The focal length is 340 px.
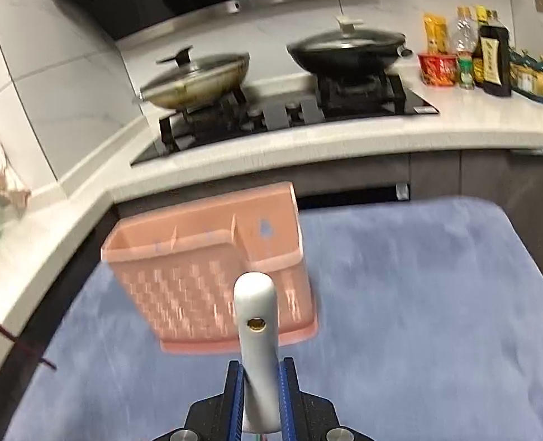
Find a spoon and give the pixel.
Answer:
(256, 325)

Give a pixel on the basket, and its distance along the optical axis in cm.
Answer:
[213, 283], 30.3 cm

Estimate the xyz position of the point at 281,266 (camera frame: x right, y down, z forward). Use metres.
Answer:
(0.008, 0.039, 0.294)

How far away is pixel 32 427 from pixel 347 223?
1.713 ft

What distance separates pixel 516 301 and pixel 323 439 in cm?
36.2

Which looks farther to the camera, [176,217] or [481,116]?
[481,116]

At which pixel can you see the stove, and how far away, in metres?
(288, 115), 0.801 metres

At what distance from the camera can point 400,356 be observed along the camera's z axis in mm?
300

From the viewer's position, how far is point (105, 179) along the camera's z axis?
0.814 metres

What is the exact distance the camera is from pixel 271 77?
3.790 ft

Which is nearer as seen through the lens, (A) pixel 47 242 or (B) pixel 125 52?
(A) pixel 47 242

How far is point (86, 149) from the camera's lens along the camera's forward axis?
89.0 centimetres

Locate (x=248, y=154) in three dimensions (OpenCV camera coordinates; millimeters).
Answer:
(-45, -135, 693)

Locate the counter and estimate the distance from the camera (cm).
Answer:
[372, 138], 64.9 cm

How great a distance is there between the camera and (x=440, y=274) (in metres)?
0.375

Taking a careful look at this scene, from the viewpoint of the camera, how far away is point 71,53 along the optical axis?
0.831 meters

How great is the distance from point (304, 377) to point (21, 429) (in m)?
0.373

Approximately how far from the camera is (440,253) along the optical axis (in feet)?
1.329

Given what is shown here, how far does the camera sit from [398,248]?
43.0 cm

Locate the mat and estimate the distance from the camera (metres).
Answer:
[439, 336], 0.306 metres

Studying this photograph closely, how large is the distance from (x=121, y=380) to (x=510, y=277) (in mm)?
484

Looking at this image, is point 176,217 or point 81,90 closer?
point 176,217
